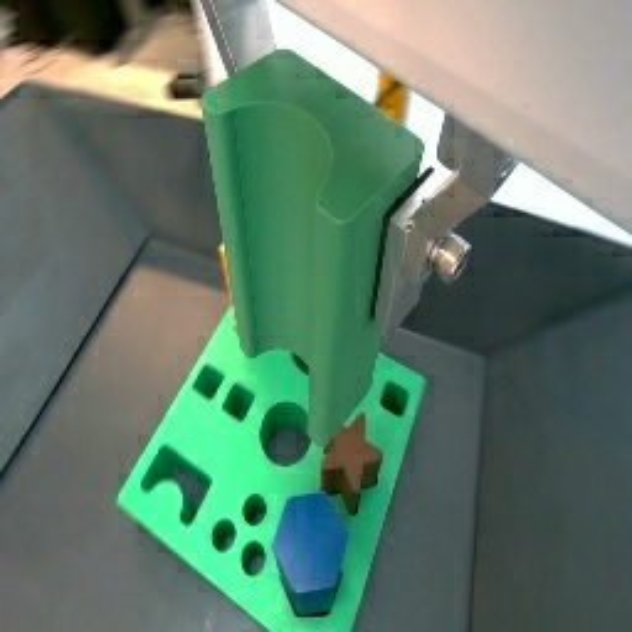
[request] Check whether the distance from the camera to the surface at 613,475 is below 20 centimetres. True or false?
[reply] false
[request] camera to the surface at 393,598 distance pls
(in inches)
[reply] 14.5 inches
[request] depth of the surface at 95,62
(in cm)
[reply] 134.0 centimetres
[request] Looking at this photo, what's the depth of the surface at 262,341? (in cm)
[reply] 18.9 centimetres
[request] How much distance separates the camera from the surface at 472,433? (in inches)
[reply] 17.3 inches
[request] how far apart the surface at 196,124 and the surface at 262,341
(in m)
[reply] 0.350 metres
